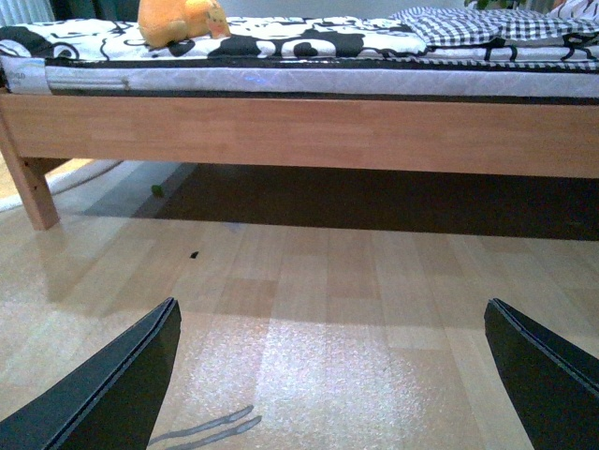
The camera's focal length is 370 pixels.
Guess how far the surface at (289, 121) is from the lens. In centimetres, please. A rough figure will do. 91 centimetres
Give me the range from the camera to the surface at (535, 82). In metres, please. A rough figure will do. 0.85 metres
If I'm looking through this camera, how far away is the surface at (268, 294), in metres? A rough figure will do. 0.92 metres
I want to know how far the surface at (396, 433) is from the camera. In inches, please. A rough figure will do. 24 inches
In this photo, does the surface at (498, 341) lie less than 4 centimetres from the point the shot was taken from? No
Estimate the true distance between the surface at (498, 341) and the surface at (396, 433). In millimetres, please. 609 millimetres
